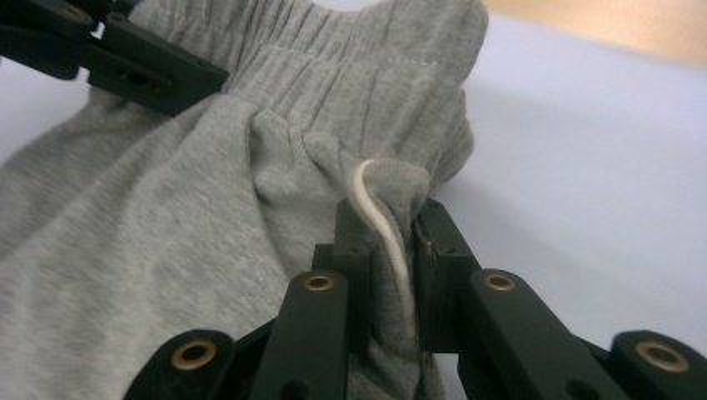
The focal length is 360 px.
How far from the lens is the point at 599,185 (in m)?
0.13

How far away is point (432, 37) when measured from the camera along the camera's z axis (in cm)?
9.0

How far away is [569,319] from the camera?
112 millimetres

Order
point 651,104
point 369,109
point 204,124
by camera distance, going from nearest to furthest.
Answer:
point 369,109
point 204,124
point 651,104

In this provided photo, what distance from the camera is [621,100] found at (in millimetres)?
147

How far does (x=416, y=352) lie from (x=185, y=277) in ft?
0.20

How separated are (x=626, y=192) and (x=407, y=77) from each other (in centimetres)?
9.5

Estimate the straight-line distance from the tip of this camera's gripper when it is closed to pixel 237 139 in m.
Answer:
0.05

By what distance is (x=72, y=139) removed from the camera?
0.13 m

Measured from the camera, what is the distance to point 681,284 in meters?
0.11

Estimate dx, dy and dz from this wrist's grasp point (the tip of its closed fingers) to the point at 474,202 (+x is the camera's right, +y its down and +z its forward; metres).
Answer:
(0.036, -0.005, 0.023)

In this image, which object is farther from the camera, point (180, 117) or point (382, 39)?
point (180, 117)

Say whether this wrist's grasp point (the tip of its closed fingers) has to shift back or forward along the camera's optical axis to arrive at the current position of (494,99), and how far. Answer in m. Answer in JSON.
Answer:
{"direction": "forward", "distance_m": 0.045}

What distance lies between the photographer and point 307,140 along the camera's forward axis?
0.370ft

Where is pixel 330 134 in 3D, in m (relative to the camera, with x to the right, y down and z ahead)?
(-0.007, -0.020, 0.110)

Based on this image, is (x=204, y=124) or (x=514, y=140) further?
(x=514, y=140)

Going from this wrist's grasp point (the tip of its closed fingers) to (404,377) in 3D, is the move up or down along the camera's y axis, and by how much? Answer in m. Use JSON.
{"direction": "down", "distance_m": 0.030}

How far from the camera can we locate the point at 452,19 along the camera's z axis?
8.8cm

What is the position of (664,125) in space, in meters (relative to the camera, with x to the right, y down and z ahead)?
(0.120, -0.029, 0.139)

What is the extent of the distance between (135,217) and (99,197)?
0.048 ft

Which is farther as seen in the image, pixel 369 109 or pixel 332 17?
pixel 332 17

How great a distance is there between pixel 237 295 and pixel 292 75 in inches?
3.03

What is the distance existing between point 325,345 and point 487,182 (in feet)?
0.35

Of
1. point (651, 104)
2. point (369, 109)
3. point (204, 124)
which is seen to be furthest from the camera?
point (651, 104)

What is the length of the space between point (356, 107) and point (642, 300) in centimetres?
10.6

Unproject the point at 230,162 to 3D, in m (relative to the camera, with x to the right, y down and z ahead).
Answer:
(-0.038, -0.012, 0.113)

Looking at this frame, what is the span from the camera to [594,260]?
119 mm
